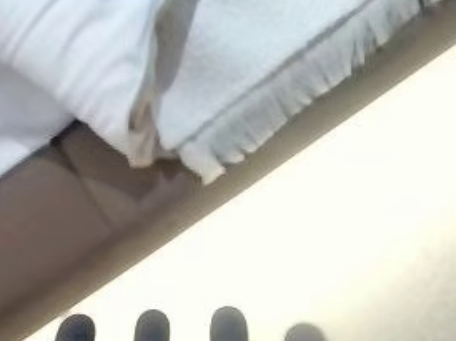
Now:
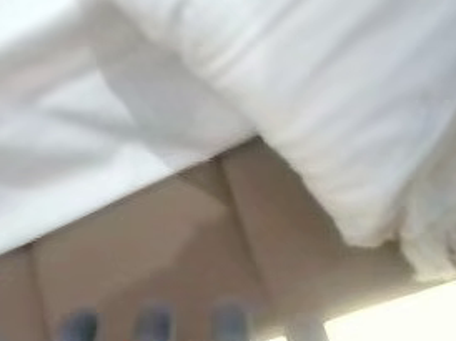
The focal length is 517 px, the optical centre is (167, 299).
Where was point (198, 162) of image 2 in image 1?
[43, 145]
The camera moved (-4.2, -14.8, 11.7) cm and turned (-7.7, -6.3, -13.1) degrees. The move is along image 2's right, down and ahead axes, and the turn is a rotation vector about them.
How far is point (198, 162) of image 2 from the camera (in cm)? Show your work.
In image 1: (43, 145)
Lens distortion: small
Corrected for the turn = (43, 145) rotated by (7.7, 6.3, 13.1) degrees = (144, 51)
Shift in y = 51 − 162 = -111 px
Pixels from centre = 51 − 299 = -248 px
Depth = (focal length × move down − pixels from centre × move ahead) ÷ shift = (517 × (-14.8) − (-248) × 11.7) ÷ (-111) = (-7651.6 − (-2901.6)) ÷ (-111) = -4750 ÷ (-111) = 42.8 cm
